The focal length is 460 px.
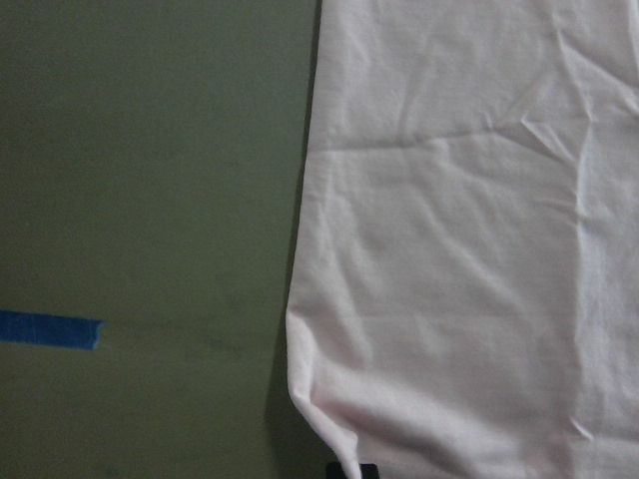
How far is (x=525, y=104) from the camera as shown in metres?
0.176

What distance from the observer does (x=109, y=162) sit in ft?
0.527

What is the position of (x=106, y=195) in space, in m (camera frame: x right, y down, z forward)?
(-0.074, -0.016, 0.160)

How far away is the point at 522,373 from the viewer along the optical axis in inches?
6.64

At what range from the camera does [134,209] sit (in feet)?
0.526

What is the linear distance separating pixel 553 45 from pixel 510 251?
0.270 feet

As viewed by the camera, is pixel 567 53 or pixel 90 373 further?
pixel 567 53

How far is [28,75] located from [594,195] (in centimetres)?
21.0

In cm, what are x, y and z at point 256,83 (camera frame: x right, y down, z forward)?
(-2.3, -5.7, 16.7)

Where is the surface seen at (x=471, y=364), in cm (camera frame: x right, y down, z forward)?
(5.5, 4.4, 16.7)

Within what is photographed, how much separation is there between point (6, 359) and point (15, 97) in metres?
0.089

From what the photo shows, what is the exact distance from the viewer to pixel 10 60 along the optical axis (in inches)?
6.28

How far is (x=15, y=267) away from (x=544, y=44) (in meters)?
0.208

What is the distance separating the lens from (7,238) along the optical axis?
0.511 ft

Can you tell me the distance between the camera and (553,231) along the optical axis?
0.174 m

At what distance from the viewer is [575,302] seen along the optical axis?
172 mm

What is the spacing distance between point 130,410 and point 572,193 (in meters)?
0.177

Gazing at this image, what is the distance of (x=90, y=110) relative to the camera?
161mm

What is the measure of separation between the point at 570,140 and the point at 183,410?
0.172 m

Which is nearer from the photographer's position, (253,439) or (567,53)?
(253,439)
